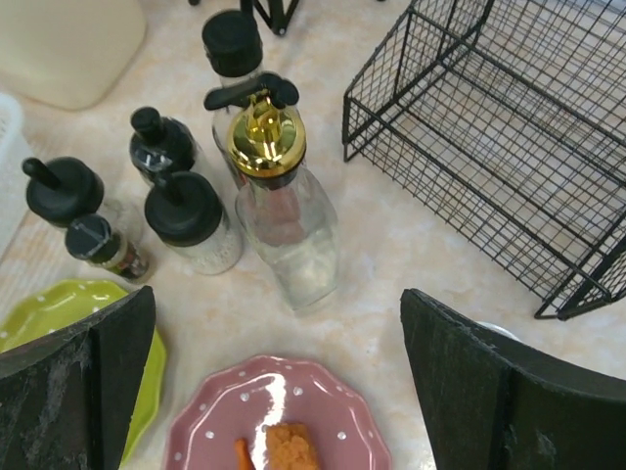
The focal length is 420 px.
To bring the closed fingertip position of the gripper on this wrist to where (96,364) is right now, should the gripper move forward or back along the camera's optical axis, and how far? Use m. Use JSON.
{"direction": "back", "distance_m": 0.051}

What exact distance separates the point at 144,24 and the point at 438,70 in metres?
0.385

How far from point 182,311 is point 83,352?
34.8 centimetres

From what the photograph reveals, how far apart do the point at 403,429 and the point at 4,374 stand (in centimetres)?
36.6

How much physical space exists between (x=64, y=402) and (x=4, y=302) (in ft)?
1.496

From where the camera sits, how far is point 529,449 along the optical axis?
7.3 cm

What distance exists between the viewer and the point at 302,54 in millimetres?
539

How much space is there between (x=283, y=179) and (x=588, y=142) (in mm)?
422

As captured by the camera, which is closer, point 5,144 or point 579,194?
point 5,144

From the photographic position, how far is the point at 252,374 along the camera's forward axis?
1.274ft

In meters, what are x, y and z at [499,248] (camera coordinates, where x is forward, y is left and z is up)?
(0.433, -0.185, -0.013)

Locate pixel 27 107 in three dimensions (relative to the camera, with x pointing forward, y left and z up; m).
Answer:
(0.532, 0.377, 0.168)

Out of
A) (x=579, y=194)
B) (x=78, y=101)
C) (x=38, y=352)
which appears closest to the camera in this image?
(x=38, y=352)

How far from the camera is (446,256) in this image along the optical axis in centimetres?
43.4

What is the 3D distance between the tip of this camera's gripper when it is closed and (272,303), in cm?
28.2

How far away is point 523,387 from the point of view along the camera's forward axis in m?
0.076

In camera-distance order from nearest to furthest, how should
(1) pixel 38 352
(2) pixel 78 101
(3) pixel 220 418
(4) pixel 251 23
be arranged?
(1) pixel 38 352, (4) pixel 251 23, (3) pixel 220 418, (2) pixel 78 101

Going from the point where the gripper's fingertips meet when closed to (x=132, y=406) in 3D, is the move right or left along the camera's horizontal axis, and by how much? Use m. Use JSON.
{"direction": "left", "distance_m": 0.041}

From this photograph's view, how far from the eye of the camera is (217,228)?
36.2cm

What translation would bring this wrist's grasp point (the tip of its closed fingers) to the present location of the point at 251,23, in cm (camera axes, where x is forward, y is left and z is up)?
(7.9, 2.0, 13.6)

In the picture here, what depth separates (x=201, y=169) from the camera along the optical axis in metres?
0.403

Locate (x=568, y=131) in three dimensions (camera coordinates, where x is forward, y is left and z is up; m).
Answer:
(0.476, -0.278, 0.112)

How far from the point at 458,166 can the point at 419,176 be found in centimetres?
4.3

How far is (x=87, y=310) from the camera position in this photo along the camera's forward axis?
16.56 inches

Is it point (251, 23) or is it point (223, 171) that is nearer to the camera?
point (251, 23)

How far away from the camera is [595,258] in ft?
1.393
